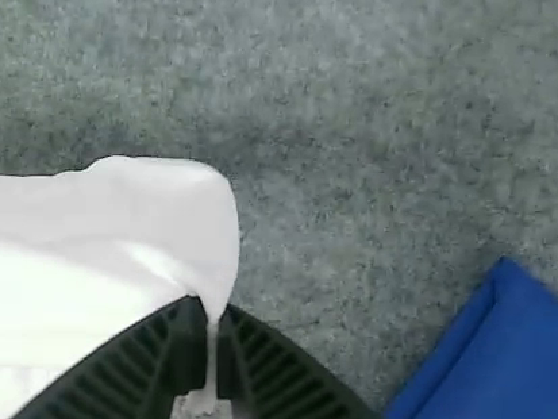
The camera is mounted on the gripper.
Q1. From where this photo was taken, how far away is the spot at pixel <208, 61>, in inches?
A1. 11.0 inches

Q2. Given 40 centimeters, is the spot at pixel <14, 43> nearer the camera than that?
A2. yep

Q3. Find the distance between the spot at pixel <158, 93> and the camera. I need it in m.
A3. 0.276 meters

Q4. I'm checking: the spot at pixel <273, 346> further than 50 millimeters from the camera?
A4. yep

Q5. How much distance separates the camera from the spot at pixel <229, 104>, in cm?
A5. 28.0 centimeters

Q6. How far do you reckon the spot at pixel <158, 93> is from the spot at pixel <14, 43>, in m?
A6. 0.068 meters

